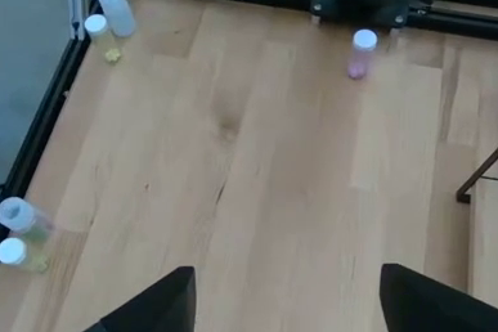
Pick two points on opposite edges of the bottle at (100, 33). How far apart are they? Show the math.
Real size ≈ 6.3 cm
Edge pixels: (91, 15), (115, 61)
Apparent size = sqrt((115 - 91)^2 + (61 - 15)^2) = 52 px
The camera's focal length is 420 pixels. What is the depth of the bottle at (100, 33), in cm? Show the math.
Distance = focal length * real size / apparent size = 420 * 6.3 / 52 = 50.9 cm
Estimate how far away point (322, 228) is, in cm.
47.5
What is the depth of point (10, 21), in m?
1.722
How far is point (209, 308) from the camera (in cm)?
45.2
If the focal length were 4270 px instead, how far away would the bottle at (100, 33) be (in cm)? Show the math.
Distance = focal length * real size / apparent size = 4270 * 6.3 / 52 = 517.3 cm
